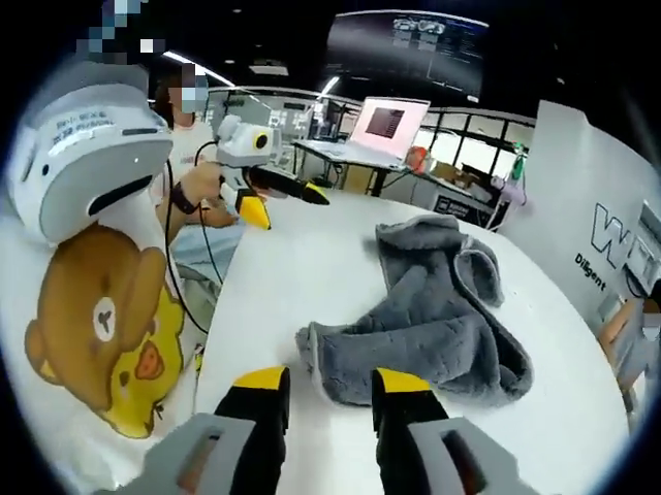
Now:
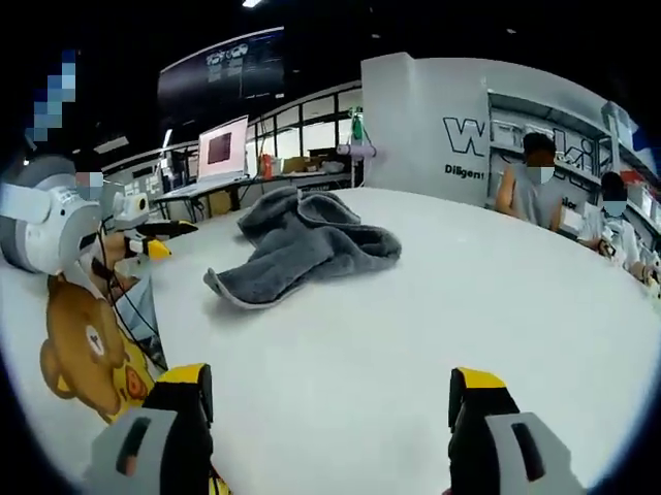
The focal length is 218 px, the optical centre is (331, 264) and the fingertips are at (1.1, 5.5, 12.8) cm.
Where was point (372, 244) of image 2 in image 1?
[508, 370]
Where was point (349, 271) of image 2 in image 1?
[472, 400]
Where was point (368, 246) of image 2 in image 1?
[503, 370]
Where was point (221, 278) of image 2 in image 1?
[321, 346]
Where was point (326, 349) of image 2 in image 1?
out of view
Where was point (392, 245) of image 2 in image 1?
[526, 386]
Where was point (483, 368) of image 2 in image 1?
out of view
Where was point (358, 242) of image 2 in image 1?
[499, 362]
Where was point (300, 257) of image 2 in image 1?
[435, 357]
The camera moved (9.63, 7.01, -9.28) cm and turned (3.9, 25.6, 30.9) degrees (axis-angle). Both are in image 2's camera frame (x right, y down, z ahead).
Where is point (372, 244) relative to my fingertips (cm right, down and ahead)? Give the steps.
Same point in image 1: (508, 370)
Lens distortion: large, but it mostly cancels out here
Corrected for the turn = (508, 370) rotated by (-3.9, -25.6, -30.9) degrees = (412, 299)
Shift in y = 299 − 244 = 55 px
Pixels from centre = 299 − 264 = 35 px
Depth = (focal length × move down − pixels from centre × move ahead) / shift = (218 × 7.01 − 35 × (-9.28)) / 55 = (1528.18 − (-324.8)) / 55 = 1852.98 / 55 = 33.7 cm
Right of the camera = (x − centre x) × depth / focal length = (372 − 331) × 33.7 / 218 = 6.3 cm
Down from the camera = (y − centre y) × depth / focal length = (244 − 264) × 33.7 / 218 = -3.1 cm
From the fingertips = (right, down, depth) − fingertips = (6.3, -3.1, 33.7) − (1.1, 5.5, 12.8) = (5.2, -8.6, 20.9) cm
Would closing now pinch that exact spot? no
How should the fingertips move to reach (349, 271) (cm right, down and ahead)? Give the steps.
Same point in image 1: (472, 400)
Lens distortion: too large to triangulate
Depth ≈ 30.7 cm
Right of the camera = (x − centre x) × depth / focal length = (349 − 331) × 30.7 / 218 = 2.5 cm
Down from the camera = (y − centre y) × depth / focal length = (271 − 264) × 30.7 / 218 = 1.0 cm
From the fingertips = (right, down, depth) − fingertips = (2.5, 1.0, 30.7) − (1.1, 5.5, 12.8) = (1.4, -4.5, 17.9) cm
Would closing now pinch that exact spot? no
